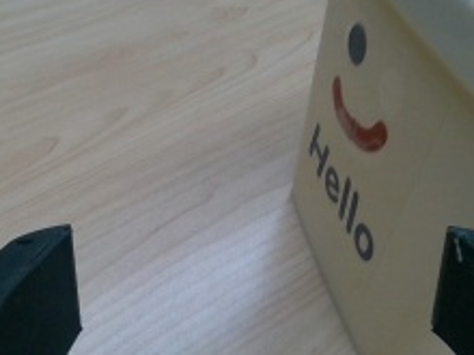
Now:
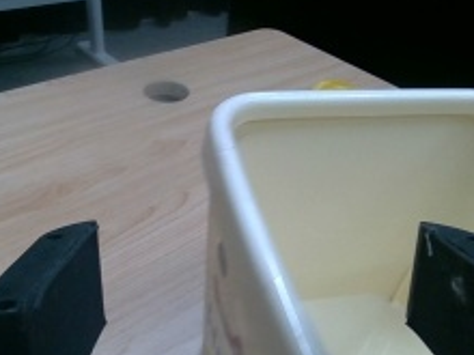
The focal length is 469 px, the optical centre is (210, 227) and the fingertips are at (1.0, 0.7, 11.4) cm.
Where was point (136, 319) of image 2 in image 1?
[221, 168]
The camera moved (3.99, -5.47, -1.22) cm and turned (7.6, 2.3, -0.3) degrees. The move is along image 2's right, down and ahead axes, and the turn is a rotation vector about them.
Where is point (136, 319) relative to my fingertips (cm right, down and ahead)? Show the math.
Match in image 1: (221, 168)
Lens distortion: small
Corrected for the turn = (221, 168) rotated by (-7.6, -2.3, 0.3) degrees = (202, 231)
Disparity in y = 231 - 319 = -88 px
Pixels from centre = 231 - 227 = 4 px
Depth = (focal length · move down - pixels from centre · move ahead) / disparity = (469 · (-5.47) - 4 · (-1.22)) / (-88) = (-2565.43 - (-4.88)) / (-88) = -2560.55 / (-88) = 29.1 cm
Right of the camera = (x - centre x) · depth / focal length = (136 - 210) · 29.1 / 469 = -4.6 cm
Down from the camera = (y - centre y) · depth / focal length = (319 - 227) · 29.1 / 469 = 5.7 cm
From the fingertips = (right, down, depth) - fingertips = (-4.6, 5.7, 29.1) - (1.0, 0.7, 11.4) = (-5.6, 5.0, 17.7) cm
Between the fingers? no
